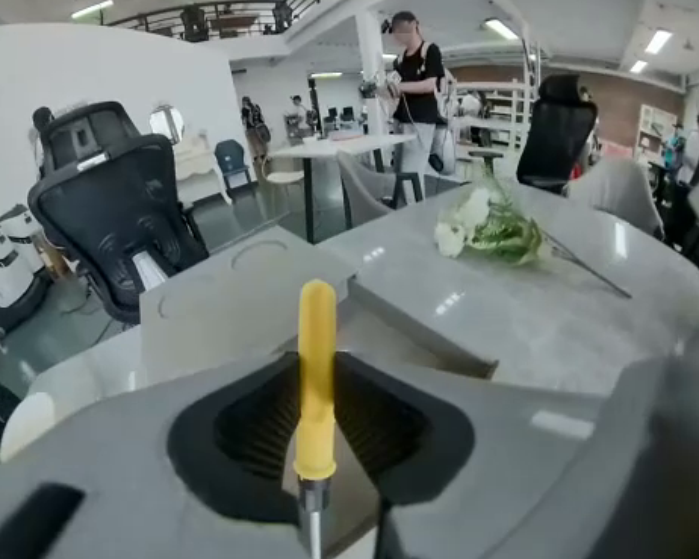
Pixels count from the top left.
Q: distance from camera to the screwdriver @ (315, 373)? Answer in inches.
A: 4.1
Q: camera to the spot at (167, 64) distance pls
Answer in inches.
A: 61.7
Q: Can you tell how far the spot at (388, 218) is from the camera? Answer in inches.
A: 17.8
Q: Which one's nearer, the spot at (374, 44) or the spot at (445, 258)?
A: spot at (445, 258)
